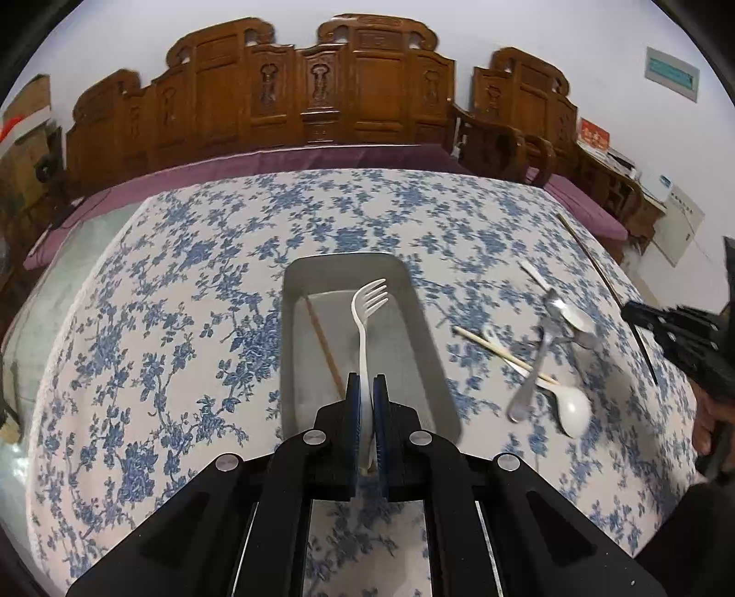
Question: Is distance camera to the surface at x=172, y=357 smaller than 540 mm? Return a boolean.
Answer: true

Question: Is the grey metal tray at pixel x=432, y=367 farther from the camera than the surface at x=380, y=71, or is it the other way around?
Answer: the surface at x=380, y=71

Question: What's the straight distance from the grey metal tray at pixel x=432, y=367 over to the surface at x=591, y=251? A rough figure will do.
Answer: 516 mm

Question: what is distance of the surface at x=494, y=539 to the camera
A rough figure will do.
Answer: 49 mm

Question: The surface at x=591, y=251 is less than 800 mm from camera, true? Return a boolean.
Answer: true

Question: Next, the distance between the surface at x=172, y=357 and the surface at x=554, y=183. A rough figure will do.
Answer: 1448 mm

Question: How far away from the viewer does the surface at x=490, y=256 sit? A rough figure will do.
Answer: 396 mm

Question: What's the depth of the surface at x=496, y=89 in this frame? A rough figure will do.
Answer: 932 mm

